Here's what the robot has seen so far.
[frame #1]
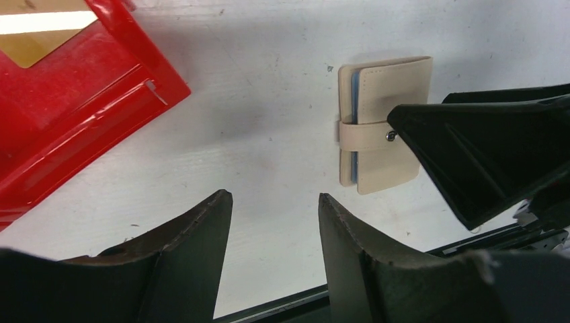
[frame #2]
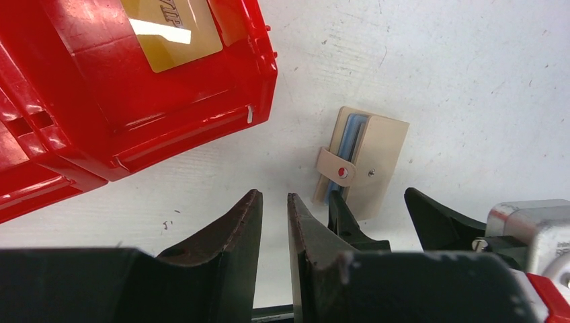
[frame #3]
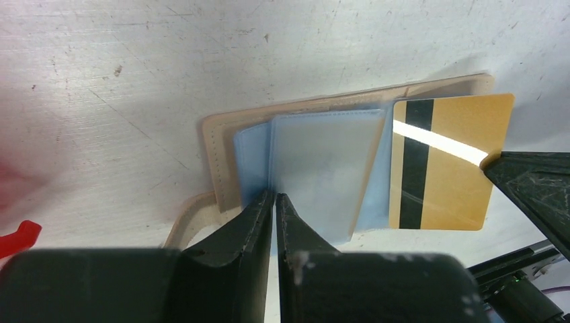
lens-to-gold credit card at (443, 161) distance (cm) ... 15.9
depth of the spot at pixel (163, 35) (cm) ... 9.9
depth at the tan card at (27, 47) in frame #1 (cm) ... 15.2
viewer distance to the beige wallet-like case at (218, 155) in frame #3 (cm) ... 13.4
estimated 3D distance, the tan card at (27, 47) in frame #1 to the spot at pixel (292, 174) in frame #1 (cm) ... 18.4
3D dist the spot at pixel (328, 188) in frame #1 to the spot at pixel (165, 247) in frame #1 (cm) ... 20.1
